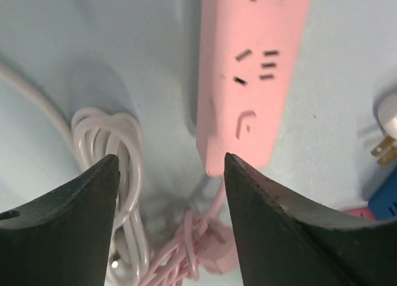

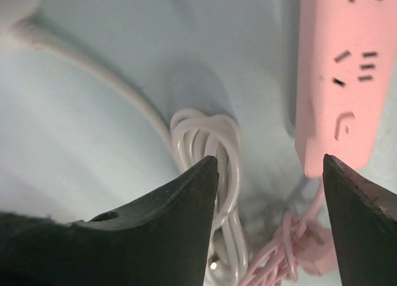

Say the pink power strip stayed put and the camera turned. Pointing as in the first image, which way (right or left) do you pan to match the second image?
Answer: left
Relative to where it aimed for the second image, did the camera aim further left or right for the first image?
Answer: right
